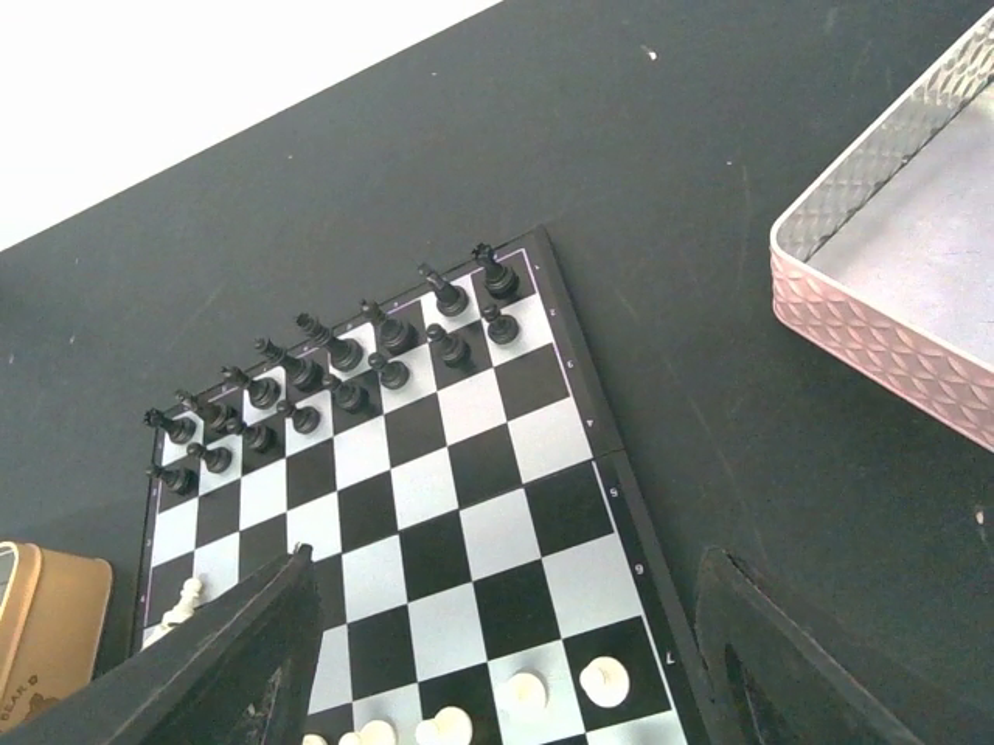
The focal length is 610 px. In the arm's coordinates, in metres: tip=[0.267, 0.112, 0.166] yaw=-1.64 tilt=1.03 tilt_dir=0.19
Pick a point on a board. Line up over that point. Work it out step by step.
Board: pixel (471, 512)
Going straight down, the gripper lands at: (669, 663)
Gap right in the image ~ -0.076 m
Gap up in the image ~ 0.062 m
Image right, in the arm's axes = (cos(yaw), sin(yaw)) = (cos(-1.64), sin(-1.64)) = (-0.069, -0.998)
Image up, in the arm's axes = (-sin(yaw), cos(yaw)) = (0.998, -0.069)
Move = gap right * image right + gap up * image up = -0.076 * (-0.069, -0.998) + 0.062 * (0.998, -0.069) = (0.067, 0.072) m
Goal = tip + move = (0.267, 0.112) + (0.067, 0.072) = (0.334, 0.184) m
Distance to move = sqrt(0.067**2 + 0.072**2) = 0.098 m
Lined up to begin with (within 0.02 m)? 0.098 >= 0.02, so no
